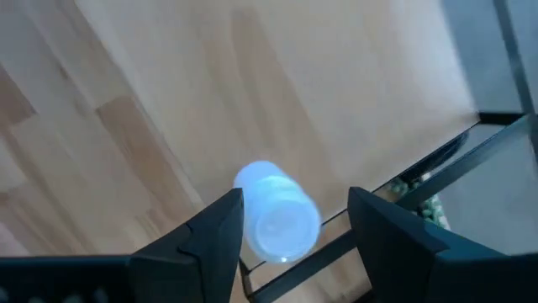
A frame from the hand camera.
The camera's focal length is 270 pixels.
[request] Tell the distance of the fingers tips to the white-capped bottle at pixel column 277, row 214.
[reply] It's 1.2 centimetres.
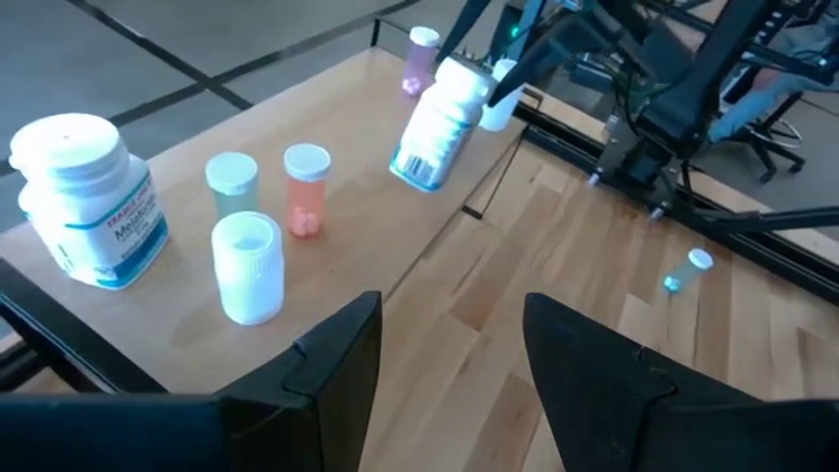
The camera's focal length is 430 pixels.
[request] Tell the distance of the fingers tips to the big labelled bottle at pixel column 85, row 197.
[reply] It's 18.4 centimetres.
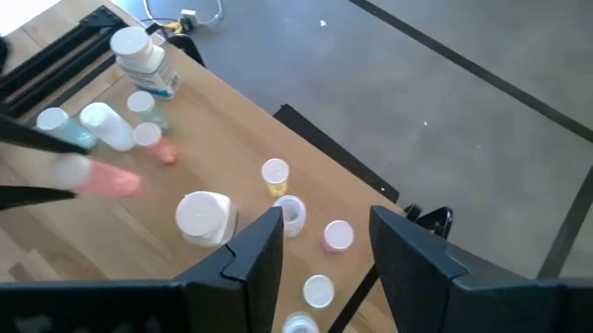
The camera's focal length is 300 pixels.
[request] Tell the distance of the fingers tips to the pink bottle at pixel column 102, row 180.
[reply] It's 22.2 centimetres.
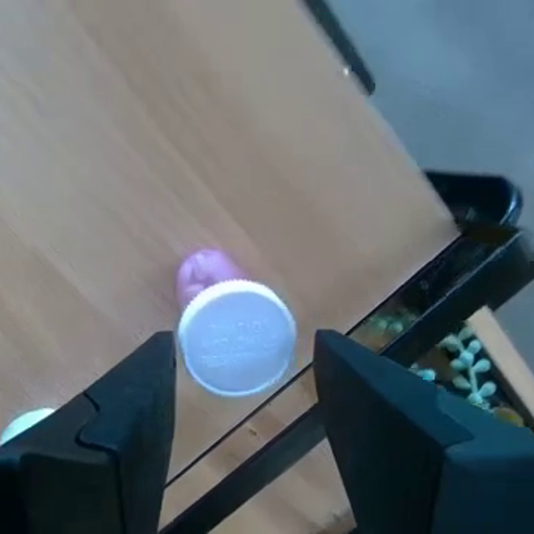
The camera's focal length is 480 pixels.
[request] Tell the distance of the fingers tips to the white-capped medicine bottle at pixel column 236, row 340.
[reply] It's 0.7 centimetres.
